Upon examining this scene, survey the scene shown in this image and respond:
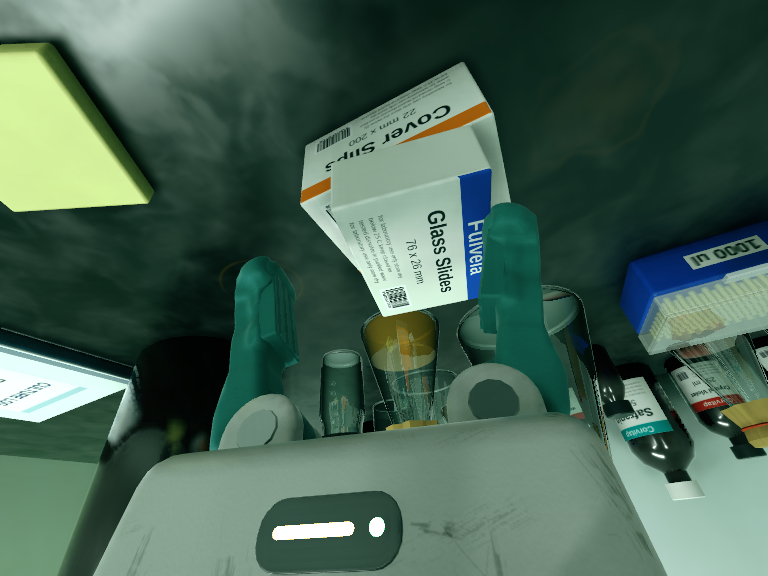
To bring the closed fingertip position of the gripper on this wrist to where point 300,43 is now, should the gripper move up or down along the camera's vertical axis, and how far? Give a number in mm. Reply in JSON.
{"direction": "up", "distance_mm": 94}

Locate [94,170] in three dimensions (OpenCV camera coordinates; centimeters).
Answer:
(-14.9, -6.0, 16.9)

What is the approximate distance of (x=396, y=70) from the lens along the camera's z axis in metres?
0.155

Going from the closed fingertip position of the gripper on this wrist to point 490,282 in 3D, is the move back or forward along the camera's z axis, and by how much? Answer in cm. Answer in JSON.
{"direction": "back", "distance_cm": 3.6}

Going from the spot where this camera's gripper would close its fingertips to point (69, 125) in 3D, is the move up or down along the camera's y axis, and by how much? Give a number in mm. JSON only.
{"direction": "up", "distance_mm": 62}

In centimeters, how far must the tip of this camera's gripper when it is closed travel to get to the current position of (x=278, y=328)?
4.6

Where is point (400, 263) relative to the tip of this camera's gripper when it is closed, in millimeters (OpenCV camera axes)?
(8, 2, 23)

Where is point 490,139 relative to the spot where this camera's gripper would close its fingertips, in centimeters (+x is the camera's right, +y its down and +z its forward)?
(4.4, -4.8, 1.1)

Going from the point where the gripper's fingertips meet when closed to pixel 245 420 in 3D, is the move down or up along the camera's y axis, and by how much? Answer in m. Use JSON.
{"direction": "down", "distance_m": 0.042}

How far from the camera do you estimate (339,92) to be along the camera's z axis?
161mm

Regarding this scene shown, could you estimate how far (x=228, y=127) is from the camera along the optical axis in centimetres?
16.9

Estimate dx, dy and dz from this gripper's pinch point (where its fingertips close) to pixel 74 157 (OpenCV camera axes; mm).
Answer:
(-152, -52, 40)

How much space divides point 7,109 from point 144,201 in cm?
5.9

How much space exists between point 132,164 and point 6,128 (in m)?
0.046

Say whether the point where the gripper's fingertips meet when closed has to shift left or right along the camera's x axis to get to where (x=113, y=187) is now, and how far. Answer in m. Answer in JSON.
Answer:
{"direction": "left", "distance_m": 0.145}

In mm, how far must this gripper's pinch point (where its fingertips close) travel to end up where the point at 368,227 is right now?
12

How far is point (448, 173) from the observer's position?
0.113 metres

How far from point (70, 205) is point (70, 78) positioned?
0.073 metres

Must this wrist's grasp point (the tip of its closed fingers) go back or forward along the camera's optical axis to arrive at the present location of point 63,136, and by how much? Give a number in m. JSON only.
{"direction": "forward", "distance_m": 0.032}

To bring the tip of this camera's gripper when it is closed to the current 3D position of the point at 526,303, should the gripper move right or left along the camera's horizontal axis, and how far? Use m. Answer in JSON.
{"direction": "right", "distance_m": 0.036}
